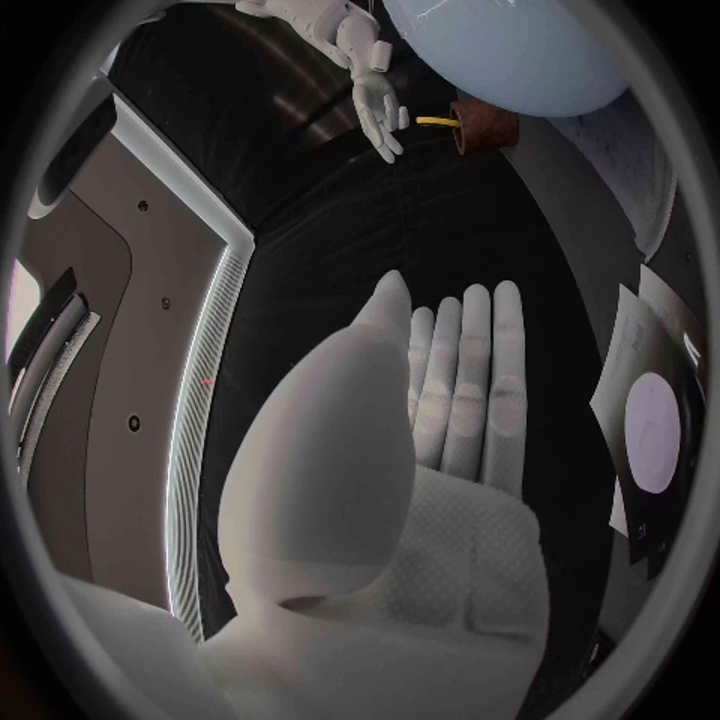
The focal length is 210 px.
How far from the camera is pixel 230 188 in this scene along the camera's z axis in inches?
43.71

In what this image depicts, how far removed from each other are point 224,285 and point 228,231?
0.366 meters

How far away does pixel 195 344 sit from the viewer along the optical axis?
1033mm

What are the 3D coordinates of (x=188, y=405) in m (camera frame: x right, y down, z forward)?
(-1.059, 0.215, 0.964)

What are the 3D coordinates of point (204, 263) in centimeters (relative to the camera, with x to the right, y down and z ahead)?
(-107.4, -54.0, 108.5)

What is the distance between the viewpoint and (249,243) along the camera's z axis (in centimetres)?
137.0

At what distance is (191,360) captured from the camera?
100.7cm

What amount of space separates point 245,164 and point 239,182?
15.4 cm

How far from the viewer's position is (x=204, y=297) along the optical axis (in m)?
1.096

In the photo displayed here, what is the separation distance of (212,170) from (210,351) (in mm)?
1064

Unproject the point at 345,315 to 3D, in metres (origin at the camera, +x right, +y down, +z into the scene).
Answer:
(-0.054, -0.123, 0.671)

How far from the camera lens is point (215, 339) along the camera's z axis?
112.1 centimetres

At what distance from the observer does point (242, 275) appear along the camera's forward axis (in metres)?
1.302

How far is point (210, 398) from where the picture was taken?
106.3 centimetres

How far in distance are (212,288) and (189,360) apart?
16.08 inches

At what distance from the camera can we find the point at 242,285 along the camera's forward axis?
1294mm
